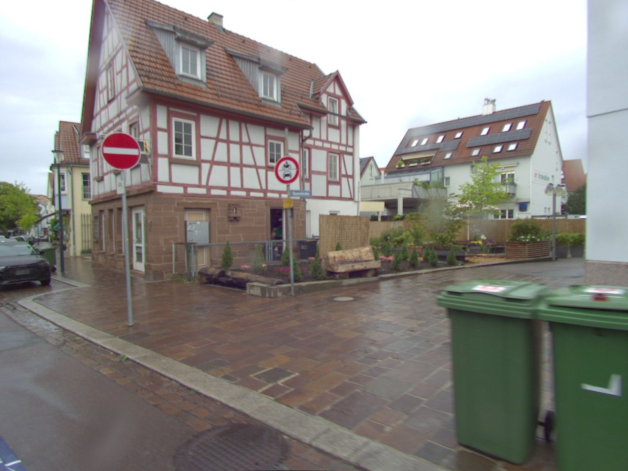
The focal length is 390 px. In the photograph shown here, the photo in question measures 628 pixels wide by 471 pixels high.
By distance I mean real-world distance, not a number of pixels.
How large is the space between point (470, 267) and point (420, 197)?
2814 cm

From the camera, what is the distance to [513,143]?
4065 cm

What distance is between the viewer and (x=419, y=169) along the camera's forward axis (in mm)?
46349

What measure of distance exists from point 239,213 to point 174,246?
2628mm

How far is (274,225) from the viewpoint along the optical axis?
16.7 meters

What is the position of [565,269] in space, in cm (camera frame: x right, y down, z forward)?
(784, 104, 1276)

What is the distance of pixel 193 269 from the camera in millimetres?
11391

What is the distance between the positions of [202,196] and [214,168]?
1.06m

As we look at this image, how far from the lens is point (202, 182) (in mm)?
12849

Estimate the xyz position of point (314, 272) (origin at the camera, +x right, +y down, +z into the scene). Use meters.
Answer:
(0.00, 0.98, 10.70)

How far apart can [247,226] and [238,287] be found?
4.23m

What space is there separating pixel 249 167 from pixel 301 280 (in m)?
6.89

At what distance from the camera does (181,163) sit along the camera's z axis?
12226mm

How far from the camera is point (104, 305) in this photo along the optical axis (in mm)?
16956

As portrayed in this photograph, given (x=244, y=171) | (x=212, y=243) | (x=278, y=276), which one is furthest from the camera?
(x=244, y=171)

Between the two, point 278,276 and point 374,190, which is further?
point 374,190

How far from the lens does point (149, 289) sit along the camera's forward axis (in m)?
11.7

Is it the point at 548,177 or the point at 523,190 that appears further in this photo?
the point at 548,177

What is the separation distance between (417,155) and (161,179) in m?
40.9

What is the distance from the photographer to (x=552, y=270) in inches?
492

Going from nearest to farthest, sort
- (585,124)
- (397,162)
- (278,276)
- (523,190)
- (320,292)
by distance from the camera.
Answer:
(585,124) < (320,292) < (278,276) < (523,190) < (397,162)

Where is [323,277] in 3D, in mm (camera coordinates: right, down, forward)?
(221, 997, 9629)
